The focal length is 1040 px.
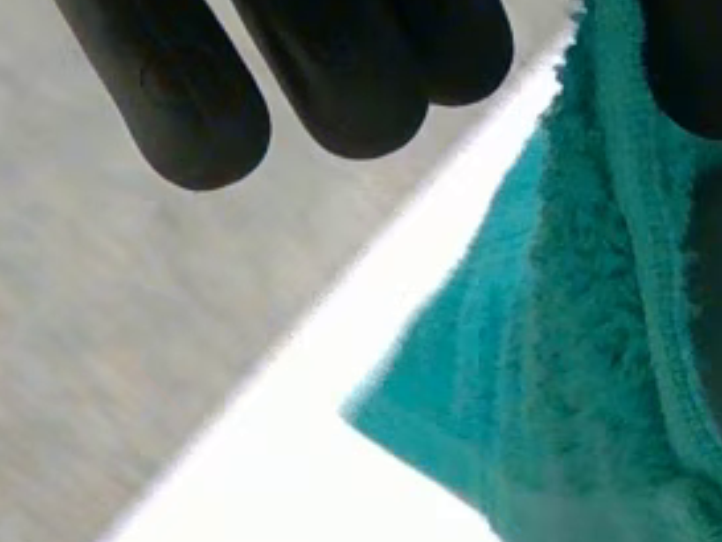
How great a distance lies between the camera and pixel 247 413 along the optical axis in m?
0.59

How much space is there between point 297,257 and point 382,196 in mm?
62

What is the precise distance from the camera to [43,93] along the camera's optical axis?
1.902 feet

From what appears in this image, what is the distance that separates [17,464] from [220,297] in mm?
143

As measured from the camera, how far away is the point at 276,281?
2.060ft

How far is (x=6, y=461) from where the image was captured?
0.61 metres

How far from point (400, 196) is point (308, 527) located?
0.26 metres

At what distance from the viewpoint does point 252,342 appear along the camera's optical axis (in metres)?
0.63

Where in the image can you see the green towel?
(612, 400)

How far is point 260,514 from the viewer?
0.47m

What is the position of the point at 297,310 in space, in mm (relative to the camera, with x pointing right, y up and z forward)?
(-36, -23, 633)

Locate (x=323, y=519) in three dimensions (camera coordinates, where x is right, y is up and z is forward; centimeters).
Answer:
(-1.3, -9.5, 41.4)

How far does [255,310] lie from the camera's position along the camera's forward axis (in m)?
0.63

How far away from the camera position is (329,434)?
47.1cm
